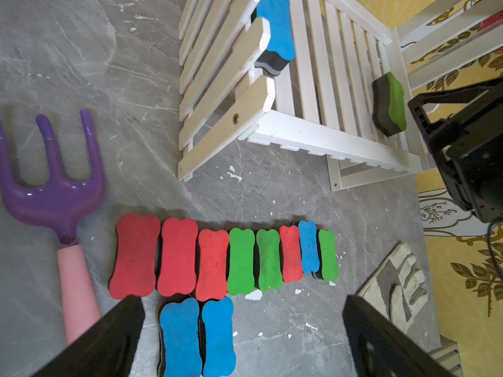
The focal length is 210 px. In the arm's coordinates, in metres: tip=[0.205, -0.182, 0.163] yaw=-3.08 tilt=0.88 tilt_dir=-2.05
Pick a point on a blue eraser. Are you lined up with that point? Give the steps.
Blue eraser: pixel (220, 356)
Where the gripper would land if lowered vertically: (165, 274)
Error right in the picture ≈ 0.063 m
Error up in the picture ≈ -0.081 m
Picture right, in the arm's axes = (cos(yaw), sin(yaw)) = (cos(-3.08), sin(-3.08)) = (-0.998, -0.062)
Picture up, in the arm's axes = (-sin(yaw), cos(yaw)) = (0.062, -0.998)
Move = error right × picture right + error up × picture up = 0.063 × (-0.998, -0.062) + (-0.081) × (0.062, -0.998) = (-0.068, 0.077) m
Goal = tip + move = (0.205, -0.182) + (-0.068, 0.077) = (0.137, -0.105) m
Length of the move = √((-0.068)² + 0.077²) = 0.103 m
Lined up (within 0.02 m)? 0.103 ≥ 0.02, so no
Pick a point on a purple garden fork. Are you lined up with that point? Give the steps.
Purple garden fork: pixel (53, 206)
Where the gripper would land if lowered vertically: (165, 274)
Error right in the picture ≈ -0.096 m
Error up in the picture ≈ 0.057 m
Picture right, in the arm's axes = (cos(yaw), sin(yaw)) = (cos(-3.08), sin(-3.08)) = (-0.998, -0.062)
Picture up, in the arm's axes = (-sin(yaw), cos(yaw)) = (0.062, -0.998)
Move = error right × picture right + error up × picture up = -0.096 × (-0.998, -0.062) + 0.057 × (0.062, -0.998) = (0.099, -0.051) m
Goal = tip + move = (0.205, -0.182) + (0.099, -0.051) = (0.304, -0.233) m
Length of the move = √(0.099² + (-0.051)²) = 0.111 m
Lined up (within 0.02 m)? 0.111 ≥ 0.02, so no
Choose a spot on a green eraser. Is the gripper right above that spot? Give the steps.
Green eraser: pixel (389, 102)
Where the gripper would land if lowered vertically: (165, 274)
Error right in the picture ≈ 0.210 m
Error up in the picture ≈ 0.175 m
Picture right, in the arm's axes = (cos(yaw), sin(yaw)) = (cos(-3.08), sin(-3.08)) = (-0.998, -0.062)
Picture up, in the arm's axes = (-sin(yaw), cos(yaw)) = (0.062, -0.998)
Move = error right × picture right + error up × picture up = 0.210 × (-0.998, -0.062) + 0.175 × (0.062, -0.998) = (-0.199, -0.188) m
Goal = tip + move = (0.205, -0.182) + (-0.199, -0.188) = (0.006, -0.370) m
Length of the move = √((-0.199)² + (-0.188)²) = 0.274 m
Lined up (within 0.02 m)? 0.274 ≥ 0.02, so no
